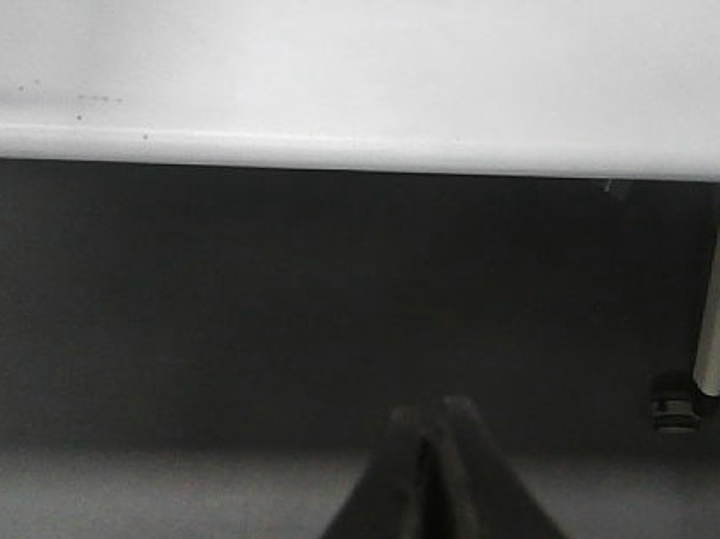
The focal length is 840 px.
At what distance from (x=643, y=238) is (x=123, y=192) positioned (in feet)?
2.364

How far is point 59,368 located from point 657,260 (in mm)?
805

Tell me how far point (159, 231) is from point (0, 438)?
1.058ft

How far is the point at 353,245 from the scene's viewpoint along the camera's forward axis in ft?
3.782

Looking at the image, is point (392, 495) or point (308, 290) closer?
point (392, 495)

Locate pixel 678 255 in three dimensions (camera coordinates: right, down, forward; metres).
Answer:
(0.437, -0.019, 1.131)

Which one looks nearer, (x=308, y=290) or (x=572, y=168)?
(x=572, y=168)

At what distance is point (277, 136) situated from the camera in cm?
40.4

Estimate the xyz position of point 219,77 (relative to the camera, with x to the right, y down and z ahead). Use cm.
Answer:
(-6.8, -9.3, 41.3)

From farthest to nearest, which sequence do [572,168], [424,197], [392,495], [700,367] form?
[424,197]
[700,367]
[572,168]
[392,495]

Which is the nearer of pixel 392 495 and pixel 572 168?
pixel 392 495

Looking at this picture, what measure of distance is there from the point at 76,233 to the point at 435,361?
516 millimetres

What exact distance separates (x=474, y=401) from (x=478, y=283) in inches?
6.20

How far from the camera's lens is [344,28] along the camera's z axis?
421 mm

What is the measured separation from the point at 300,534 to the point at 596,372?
42.8 cm

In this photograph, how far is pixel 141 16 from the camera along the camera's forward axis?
42.4 cm

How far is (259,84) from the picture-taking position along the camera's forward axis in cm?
41.2

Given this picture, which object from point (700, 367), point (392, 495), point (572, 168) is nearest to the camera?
point (392, 495)

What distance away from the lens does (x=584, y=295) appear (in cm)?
112.0

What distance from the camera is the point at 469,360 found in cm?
110.5

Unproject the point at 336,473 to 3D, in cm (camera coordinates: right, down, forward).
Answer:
(-2.9, 25.6, 107.8)

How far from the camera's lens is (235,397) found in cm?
110.9

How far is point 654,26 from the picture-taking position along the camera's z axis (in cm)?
41.9
